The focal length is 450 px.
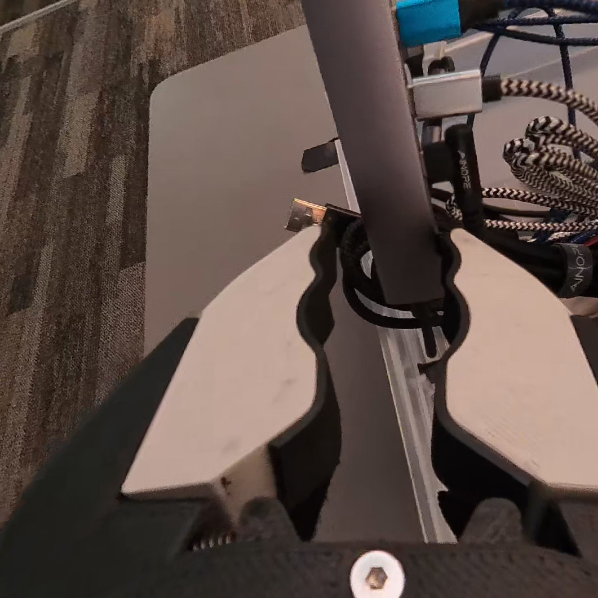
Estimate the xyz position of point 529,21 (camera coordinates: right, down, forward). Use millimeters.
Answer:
(86, -103, 147)

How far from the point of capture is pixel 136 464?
0.243 feet

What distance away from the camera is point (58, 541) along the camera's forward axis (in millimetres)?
67

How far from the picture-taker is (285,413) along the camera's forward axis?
0.076 metres

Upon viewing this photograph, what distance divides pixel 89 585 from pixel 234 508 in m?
0.017

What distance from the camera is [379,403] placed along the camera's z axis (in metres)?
0.255

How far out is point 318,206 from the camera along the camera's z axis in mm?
153

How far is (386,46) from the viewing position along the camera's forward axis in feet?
0.336

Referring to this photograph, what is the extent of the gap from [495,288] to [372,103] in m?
0.056

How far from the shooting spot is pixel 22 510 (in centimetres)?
7.2

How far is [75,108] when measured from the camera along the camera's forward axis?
77.77 inches

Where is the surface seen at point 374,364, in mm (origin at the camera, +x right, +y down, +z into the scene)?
(47, 37, 265)

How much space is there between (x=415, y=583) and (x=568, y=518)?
2.3cm

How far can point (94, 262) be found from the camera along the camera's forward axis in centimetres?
153.5

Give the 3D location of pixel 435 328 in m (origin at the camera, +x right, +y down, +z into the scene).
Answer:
(0.056, 0.011, 0.175)
